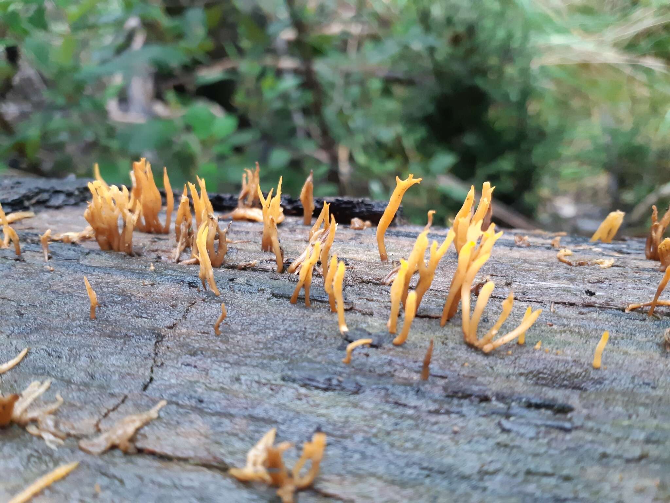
**Please tell me the depth of the tiny fungus on log edge at (339, 295) as seen from the camera. Measure in centimeters. Digits only.**
6.6

**So how long's the forked fungus branch at (392, 211)? Measure in centimeters. Digits only.**
1.3

**How far is the forked fungus branch at (392, 211) from me, looking through this camera? Measure in centimeters. Digits only.**
8.1

